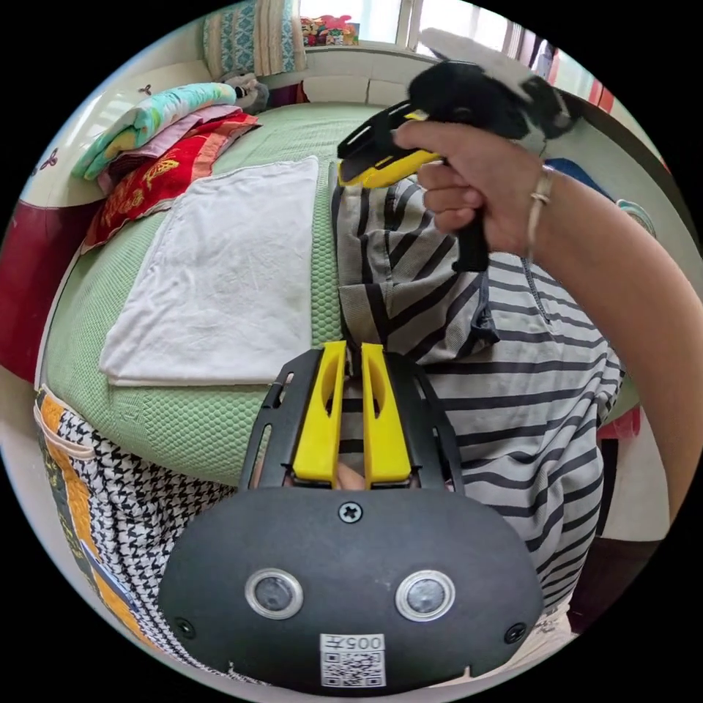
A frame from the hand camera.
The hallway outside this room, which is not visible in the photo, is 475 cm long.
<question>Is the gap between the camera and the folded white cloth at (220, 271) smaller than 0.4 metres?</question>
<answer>yes</answer>
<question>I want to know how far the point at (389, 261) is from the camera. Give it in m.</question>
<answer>0.196</answer>
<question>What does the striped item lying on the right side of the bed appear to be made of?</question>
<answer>It appears to be made of soft woven or knitted fabric.</answer>
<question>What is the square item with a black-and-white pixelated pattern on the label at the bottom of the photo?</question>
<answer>A QR code</answer>
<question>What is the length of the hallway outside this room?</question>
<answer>475 cm</answer>
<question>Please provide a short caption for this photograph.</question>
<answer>A person holds a gripper with yellow jaws above a bed where a striped garment and a white cloth are laid out.</answer>
